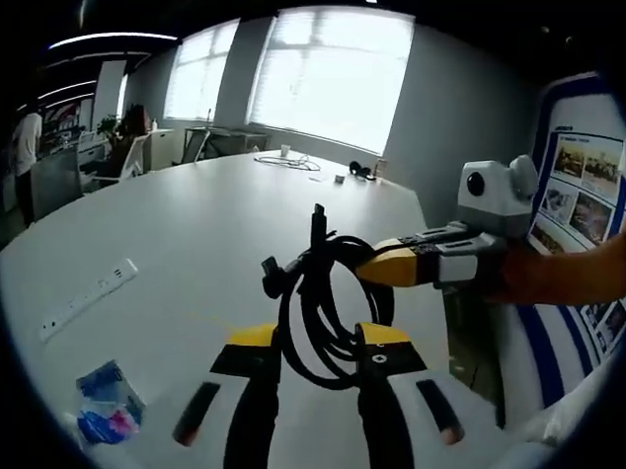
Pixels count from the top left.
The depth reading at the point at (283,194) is 77.4cm.
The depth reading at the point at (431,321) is 35.1cm.
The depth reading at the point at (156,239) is 38.0cm.
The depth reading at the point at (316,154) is 218.8cm.
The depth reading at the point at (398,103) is 160.1cm.
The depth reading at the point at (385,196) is 109.8cm.
